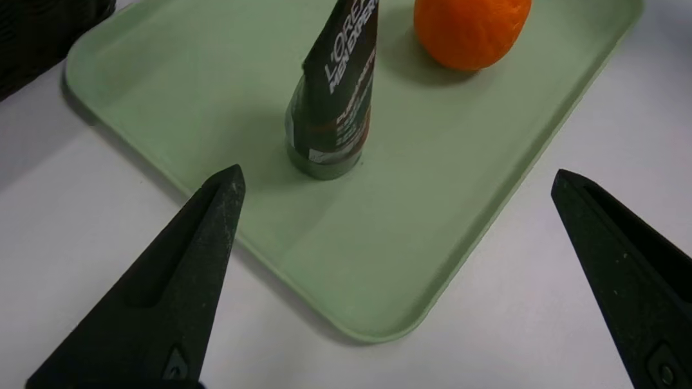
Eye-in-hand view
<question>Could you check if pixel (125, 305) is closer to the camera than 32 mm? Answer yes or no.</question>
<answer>no</answer>
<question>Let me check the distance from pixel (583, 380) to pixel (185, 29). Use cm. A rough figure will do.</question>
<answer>34 cm</answer>
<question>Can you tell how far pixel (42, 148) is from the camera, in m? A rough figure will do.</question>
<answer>0.25 m</answer>
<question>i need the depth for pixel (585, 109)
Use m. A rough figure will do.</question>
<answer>0.30 m</answer>
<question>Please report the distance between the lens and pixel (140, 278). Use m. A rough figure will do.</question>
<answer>0.08 m</answer>
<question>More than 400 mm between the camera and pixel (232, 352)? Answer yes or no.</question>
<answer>no</answer>
